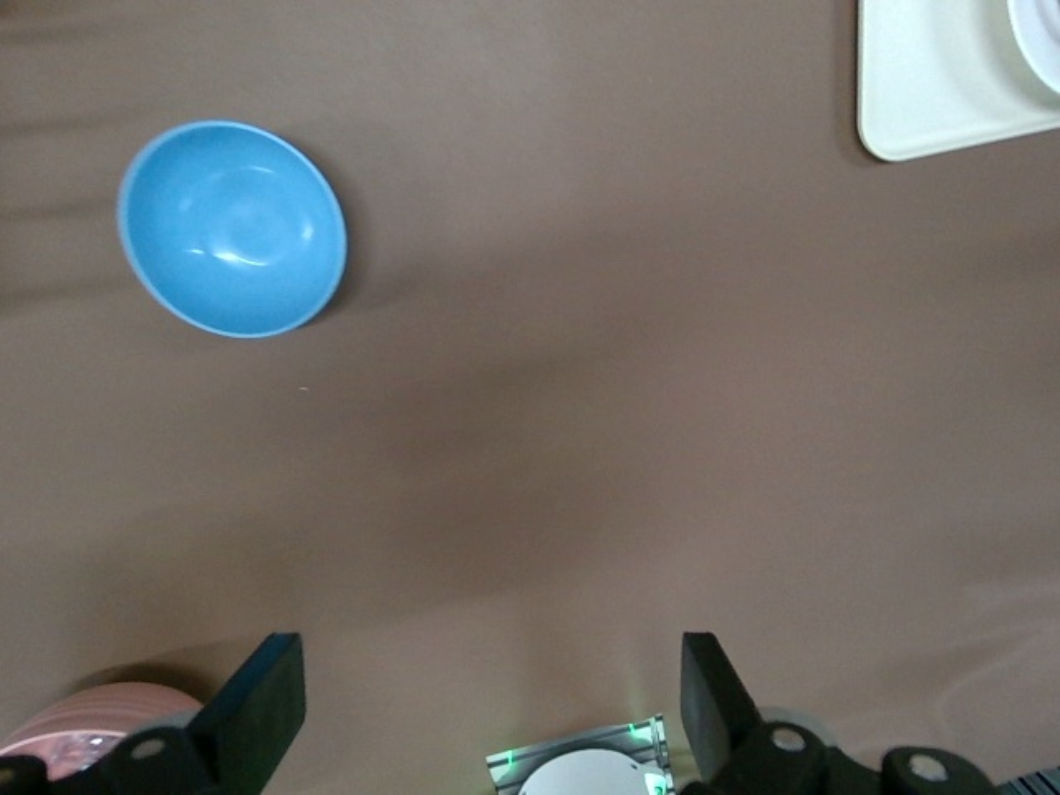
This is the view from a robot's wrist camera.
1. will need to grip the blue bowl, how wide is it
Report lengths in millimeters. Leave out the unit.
136
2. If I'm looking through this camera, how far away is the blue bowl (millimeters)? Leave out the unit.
435
